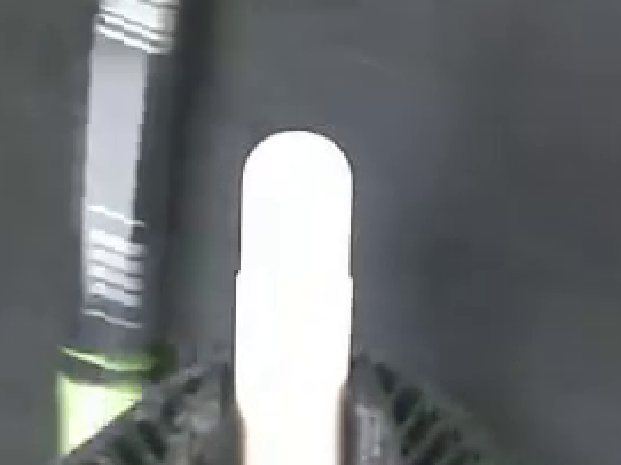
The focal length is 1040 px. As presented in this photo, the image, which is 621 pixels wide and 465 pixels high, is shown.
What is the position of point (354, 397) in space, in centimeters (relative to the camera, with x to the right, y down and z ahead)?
(0.5, 2.0, 12.2)

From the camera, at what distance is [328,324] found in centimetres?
12.2

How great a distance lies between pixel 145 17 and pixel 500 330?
7.0 centimetres

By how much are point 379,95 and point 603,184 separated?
0.117 ft

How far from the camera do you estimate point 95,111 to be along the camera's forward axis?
5.74 inches

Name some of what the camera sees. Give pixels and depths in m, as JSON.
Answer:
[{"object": "white stick", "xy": [296, 273], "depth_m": 0.118}]

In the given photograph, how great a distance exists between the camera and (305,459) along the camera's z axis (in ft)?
0.408

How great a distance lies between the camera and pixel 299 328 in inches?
4.73

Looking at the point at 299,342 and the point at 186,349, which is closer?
the point at 299,342

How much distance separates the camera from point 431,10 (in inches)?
5.74

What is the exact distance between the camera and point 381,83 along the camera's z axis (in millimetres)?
149

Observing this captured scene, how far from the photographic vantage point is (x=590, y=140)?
0.492ft

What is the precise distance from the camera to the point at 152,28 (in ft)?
0.472

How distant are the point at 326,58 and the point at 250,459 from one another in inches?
2.28

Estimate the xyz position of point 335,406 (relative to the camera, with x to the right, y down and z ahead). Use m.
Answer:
(0.003, 0.021, 0.124)
